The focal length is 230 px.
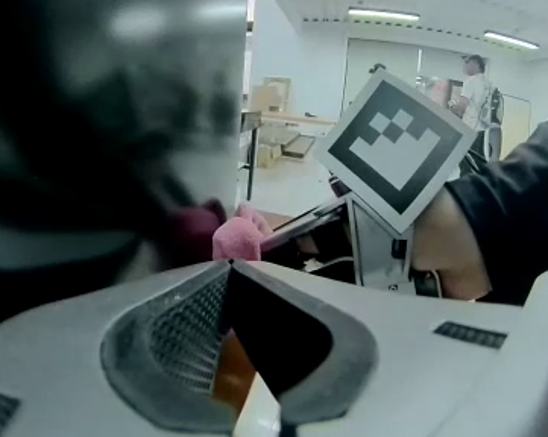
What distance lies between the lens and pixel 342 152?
4.74 inches

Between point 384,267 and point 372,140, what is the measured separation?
0.228ft

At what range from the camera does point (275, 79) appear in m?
4.663

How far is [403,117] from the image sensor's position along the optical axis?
0.334ft

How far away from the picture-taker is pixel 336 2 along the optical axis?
9.252ft

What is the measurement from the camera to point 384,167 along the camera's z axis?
0.111 metres

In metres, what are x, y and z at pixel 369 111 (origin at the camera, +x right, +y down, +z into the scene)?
(0.052, -0.052, 0.109)

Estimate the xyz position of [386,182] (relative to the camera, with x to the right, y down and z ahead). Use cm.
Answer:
(5.6, -1.5, 11.2)

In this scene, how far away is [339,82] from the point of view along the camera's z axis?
4500mm

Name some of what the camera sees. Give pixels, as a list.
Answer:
- pink cloth (239, 231)

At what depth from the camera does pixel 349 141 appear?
11.7cm

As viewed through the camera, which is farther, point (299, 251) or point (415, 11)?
point (415, 11)

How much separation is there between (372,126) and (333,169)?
0.100 ft

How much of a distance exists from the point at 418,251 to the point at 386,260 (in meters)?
0.018

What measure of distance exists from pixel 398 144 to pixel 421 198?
0.028 meters

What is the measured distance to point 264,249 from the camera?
17.7 cm
